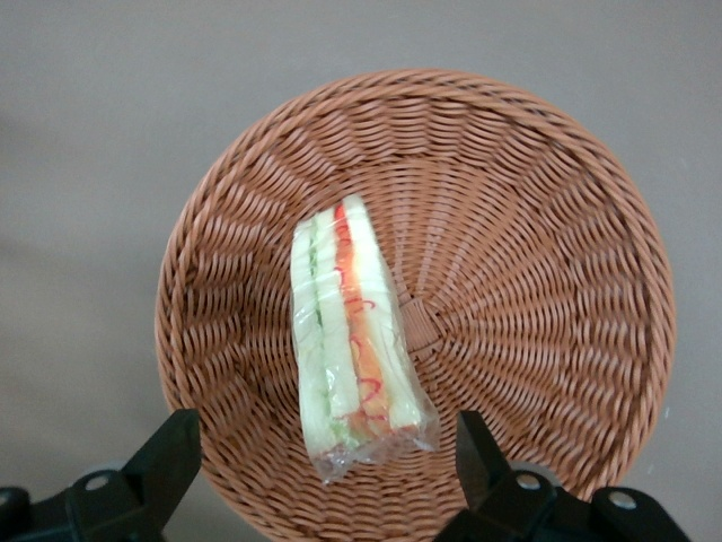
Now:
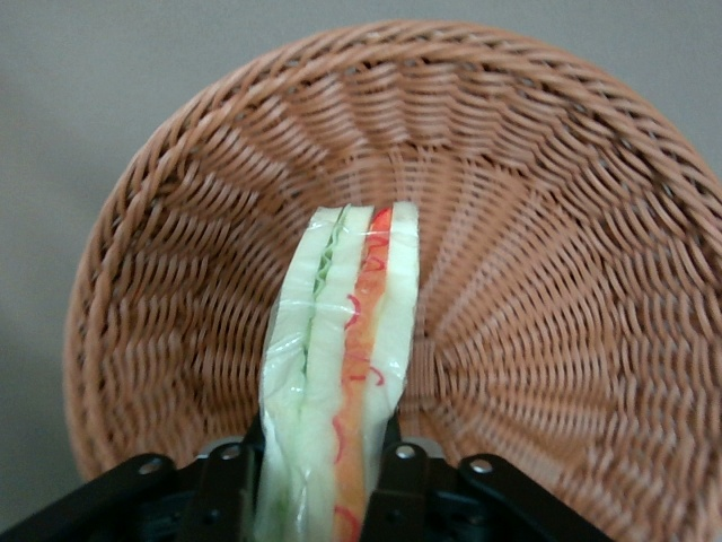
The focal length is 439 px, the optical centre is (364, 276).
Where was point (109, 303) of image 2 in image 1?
[186, 371]
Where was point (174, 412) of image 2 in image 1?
[262, 434]
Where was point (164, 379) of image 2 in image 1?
[244, 413]
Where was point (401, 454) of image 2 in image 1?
on the gripper
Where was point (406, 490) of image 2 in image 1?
on the gripper
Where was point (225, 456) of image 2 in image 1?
on the gripper
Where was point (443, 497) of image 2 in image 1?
on the gripper
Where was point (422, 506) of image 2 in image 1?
on the gripper
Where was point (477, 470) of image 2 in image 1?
on the gripper
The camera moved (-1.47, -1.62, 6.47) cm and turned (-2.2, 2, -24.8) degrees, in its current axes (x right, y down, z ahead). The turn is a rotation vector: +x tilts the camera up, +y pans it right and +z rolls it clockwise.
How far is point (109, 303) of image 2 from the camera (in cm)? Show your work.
In image 1: (186, 371)
Lens distortion: small
Corrected for the turn = (186, 371) rotated by (2.2, -2, 24.8) degrees = (149, 268)
Shift in x = 149 - 109 = 40 px
Pixels from centre = 149 - 364 = -215 px
Depth = (focal length * move right - pixels from centre * move ahead) / shift = (439 * (-1.47) - (-215) * 6.47) / 40 = (-645.33 - (-1391.05)) / 40 = 745.72 / 40 = 18.6 cm
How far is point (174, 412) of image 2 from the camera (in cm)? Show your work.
In image 1: (262, 434)
Lens distortion: small
Corrected for the turn = (262, 434) rotated by (2.2, -2, 24.8) degrees = (194, 357)
Shift in y = 357 - 412 = -55 px
Pixels from centre = 357 - 276 = 81 px
Depth = (focal length * move down - pixels from centre * move ahead) / shift = (439 * (-1.62) - 81 * 6.47) / (-55) = (-711.18 - 524.07) / (-55) = -1235.25 / (-55) = 22.5 cm
